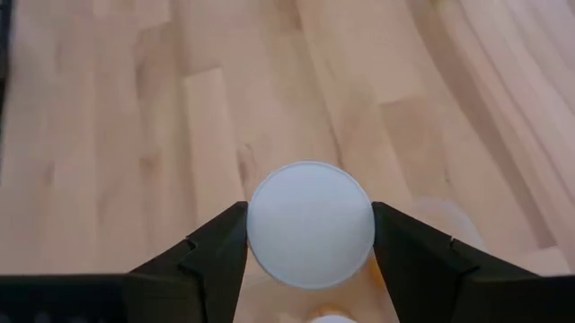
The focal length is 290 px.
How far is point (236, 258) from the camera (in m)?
0.09
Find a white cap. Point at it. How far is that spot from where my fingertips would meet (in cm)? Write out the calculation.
Where the fingertips would meet: at (313, 213), depth ≈ 10.9 cm
White cap: at (310, 212), depth ≈ 10.1 cm
Ahead = object depth - fingertip depth = 10.1 - 10.9 = -0.8 cm
Right of the fingertips ≈ -0.2 cm
Down from the fingertips ≈ -0.2 cm
Straight-line distance = √(ahead² + right² + down²) = √((-0.8)² + (-0.2)² + (-0.2)²) = 0.8 cm
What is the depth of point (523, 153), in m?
0.24
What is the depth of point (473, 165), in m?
0.24
